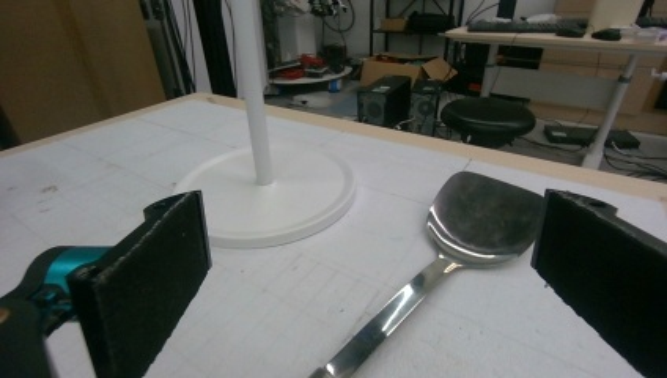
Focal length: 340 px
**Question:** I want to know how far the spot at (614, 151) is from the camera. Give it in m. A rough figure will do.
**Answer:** 1.83 meters.

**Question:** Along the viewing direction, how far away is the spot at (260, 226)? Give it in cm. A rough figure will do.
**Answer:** 33 centimeters.

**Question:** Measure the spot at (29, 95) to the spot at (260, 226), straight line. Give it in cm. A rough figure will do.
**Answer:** 175 centimeters.

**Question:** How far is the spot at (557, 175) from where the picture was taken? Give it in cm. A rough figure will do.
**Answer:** 41 centimeters.

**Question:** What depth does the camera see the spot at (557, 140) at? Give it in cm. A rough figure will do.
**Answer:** 197 centimeters.

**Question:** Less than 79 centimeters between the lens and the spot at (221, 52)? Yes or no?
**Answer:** No.

